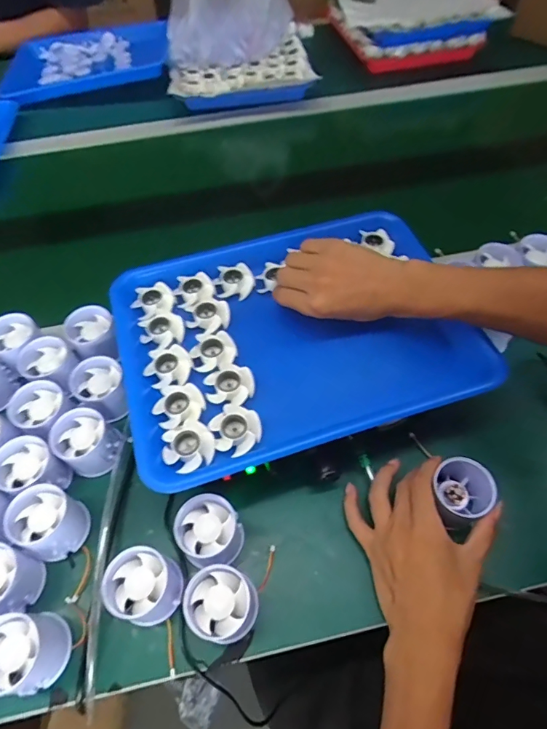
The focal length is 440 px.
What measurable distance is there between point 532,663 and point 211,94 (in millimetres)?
979

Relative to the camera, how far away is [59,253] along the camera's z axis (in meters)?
0.802

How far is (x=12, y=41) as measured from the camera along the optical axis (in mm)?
980

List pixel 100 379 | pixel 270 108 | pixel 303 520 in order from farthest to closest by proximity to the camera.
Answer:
1. pixel 270 108
2. pixel 100 379
3. pixel 303 520

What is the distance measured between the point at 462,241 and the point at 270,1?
2.186 ft

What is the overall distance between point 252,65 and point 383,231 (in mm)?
575

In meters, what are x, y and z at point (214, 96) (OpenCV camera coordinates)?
(-0.110, -0.506, 0.827)

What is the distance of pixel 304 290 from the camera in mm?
403

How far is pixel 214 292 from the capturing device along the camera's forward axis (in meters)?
0.481

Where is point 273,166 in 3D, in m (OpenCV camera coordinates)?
(0.001, -0.482, 1.071)

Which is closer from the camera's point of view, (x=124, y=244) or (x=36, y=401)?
(x=36, y=401)

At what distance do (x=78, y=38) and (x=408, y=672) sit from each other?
1245 mm

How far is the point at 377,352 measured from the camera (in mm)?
453

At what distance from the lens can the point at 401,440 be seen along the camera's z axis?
1.507 feet

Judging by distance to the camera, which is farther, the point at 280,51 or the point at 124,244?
the point at 280,51

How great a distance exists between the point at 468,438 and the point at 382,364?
120mm

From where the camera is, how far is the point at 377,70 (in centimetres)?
91.7

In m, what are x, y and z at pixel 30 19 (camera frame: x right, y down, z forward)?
(-0.550, -0.781, 0.992)

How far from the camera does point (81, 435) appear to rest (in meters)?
0.429

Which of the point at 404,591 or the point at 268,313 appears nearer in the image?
the point at 404,591

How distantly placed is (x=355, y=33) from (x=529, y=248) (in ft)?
2.070

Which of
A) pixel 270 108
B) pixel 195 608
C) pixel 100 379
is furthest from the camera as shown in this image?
pixel 270 108

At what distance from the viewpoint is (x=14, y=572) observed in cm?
36.3
